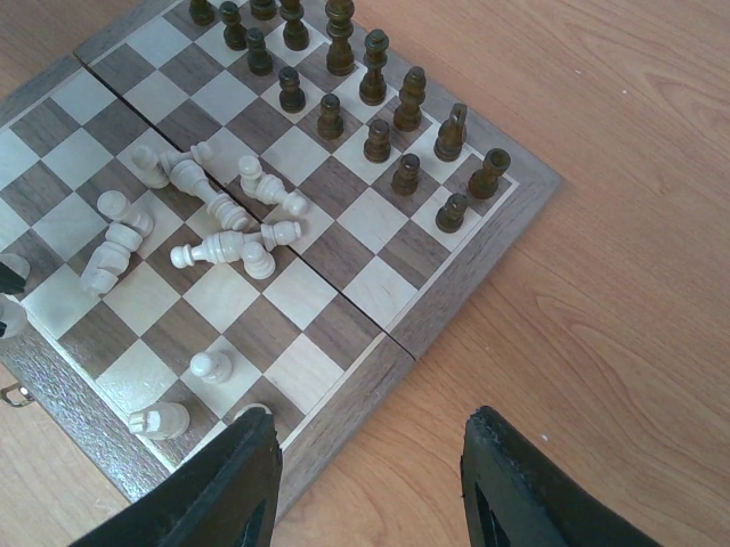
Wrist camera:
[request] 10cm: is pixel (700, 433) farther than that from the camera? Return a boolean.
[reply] True
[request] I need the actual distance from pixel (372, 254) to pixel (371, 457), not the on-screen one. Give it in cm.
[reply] Around 11.1cm.
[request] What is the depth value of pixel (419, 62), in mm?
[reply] The camera is 319mm from pixel (419, 62).
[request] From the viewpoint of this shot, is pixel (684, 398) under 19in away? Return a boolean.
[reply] True
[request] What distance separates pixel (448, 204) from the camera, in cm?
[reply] 23.4cm or so.
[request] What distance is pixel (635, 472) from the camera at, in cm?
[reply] Close to 24.5cm.
